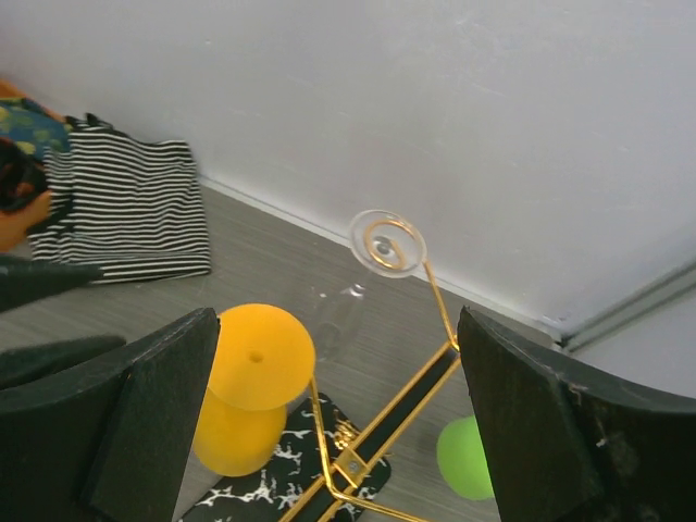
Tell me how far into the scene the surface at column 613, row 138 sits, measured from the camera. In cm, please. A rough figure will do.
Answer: 48 cm
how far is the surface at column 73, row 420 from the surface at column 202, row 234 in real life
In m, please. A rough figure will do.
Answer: 0.61 m
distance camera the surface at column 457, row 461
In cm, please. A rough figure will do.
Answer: 42 cm
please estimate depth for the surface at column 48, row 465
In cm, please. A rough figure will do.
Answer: 6 cm
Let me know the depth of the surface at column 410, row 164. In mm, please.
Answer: 593 mm
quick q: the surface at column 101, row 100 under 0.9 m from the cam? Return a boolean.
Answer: true
